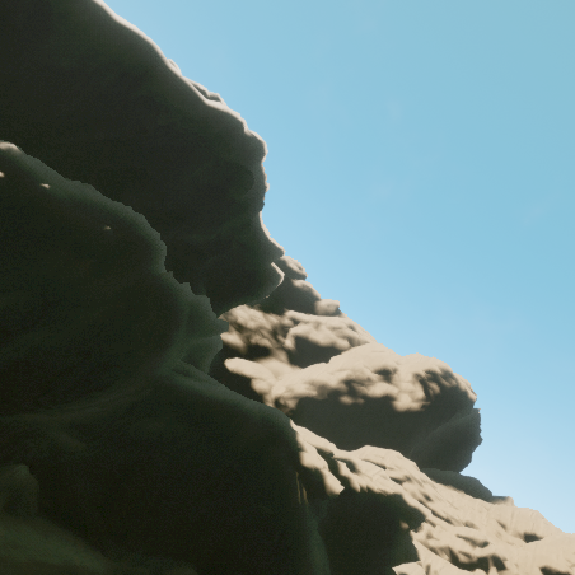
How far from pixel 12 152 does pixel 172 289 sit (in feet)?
29.9

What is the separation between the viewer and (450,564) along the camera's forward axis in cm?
4567

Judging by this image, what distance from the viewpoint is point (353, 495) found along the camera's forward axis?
29.4 metres

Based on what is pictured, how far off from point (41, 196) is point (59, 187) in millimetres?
1771

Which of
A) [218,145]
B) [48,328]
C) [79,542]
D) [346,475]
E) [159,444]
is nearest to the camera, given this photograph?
[79,542]

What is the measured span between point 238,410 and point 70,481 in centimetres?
912

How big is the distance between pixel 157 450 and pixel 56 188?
1319 cm

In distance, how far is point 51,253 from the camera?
1822 centimetres

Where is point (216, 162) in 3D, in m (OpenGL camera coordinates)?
(-6.74, 12.02, -41.43)

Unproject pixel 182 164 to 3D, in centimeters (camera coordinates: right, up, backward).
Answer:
(-940, 1096, -3878)

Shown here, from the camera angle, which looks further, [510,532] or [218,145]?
[510,532]

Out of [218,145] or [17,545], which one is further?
[218,145]

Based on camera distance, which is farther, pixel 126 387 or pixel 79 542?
pixel 126 387

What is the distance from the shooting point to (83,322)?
18905 mm

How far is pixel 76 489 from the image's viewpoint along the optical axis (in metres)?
18.3

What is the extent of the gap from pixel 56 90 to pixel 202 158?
39.4 ft

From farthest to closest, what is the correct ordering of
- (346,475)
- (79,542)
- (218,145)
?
(218,145)
(346,475)
(79,542)

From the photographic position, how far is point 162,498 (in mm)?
20268

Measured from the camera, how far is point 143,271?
74.4ft

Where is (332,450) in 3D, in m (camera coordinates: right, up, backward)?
(3.78, -13.59, -32.44)

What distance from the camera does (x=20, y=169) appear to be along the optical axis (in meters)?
18.1

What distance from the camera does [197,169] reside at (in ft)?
133

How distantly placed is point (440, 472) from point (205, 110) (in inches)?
2791
